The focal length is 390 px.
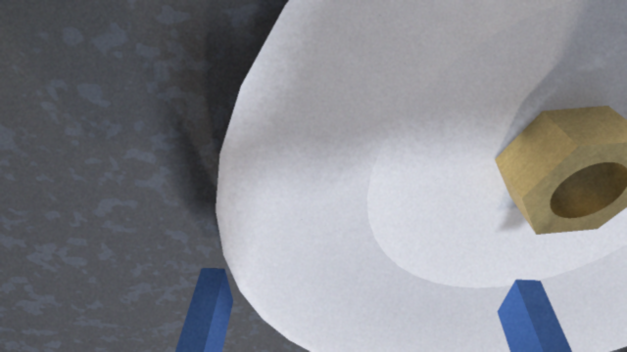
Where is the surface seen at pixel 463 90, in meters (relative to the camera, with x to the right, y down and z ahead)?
(0.039, -0.022, 0.102)

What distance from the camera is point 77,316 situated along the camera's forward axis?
160mm

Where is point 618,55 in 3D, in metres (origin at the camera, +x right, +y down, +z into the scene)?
(0.077, -0.030, 0.099)

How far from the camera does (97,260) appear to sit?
139 millimetres

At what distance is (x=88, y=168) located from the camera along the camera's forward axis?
114mm

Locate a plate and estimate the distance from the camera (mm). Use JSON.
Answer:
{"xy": [411, 174], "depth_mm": 120}

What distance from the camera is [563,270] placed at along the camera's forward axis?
15.9cm

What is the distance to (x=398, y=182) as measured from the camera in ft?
0.397

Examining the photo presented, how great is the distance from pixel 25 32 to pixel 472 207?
13.2 centimetres

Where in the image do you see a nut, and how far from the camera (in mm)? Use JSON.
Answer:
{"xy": [560, 156], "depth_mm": 98}

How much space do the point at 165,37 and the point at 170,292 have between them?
103mm

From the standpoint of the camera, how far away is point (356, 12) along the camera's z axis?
0.243 feet

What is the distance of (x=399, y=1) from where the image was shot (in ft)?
0.250

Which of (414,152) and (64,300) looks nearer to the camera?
(414,152)

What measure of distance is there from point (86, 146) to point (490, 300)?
0.524 feet

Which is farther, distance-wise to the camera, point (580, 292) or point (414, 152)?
point (580, 292)

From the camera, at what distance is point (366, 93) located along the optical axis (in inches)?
3.70

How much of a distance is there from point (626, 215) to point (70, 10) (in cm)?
18.0
